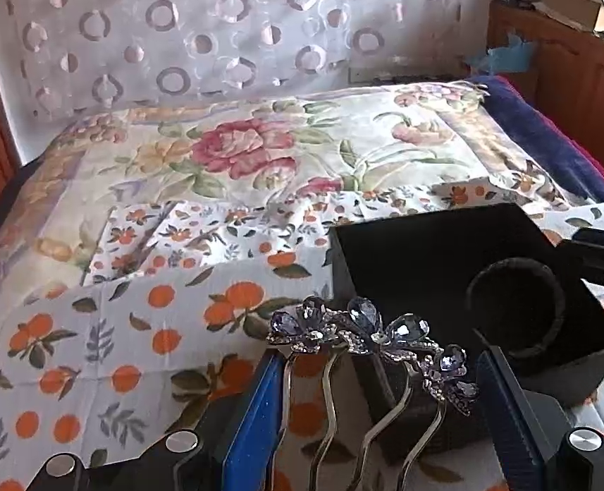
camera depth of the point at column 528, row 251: 0.248 m
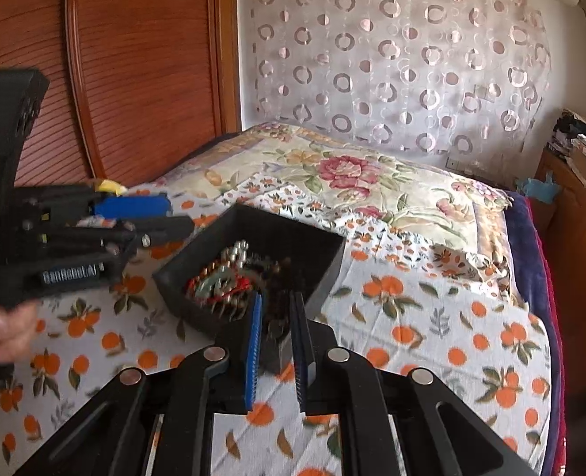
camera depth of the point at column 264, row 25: 1.663 m
